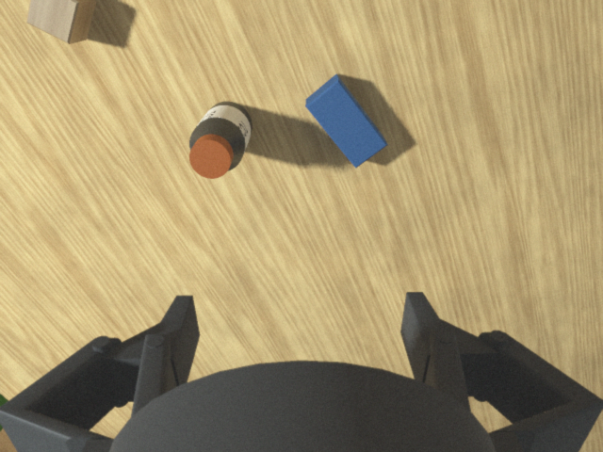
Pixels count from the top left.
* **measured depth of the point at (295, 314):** 19.5 inches
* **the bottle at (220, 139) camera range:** 12.2 inches
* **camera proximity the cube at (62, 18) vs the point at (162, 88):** The cube at (62, 18)
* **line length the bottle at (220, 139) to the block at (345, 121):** 4.3 inches
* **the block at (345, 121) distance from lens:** 14.0 inches
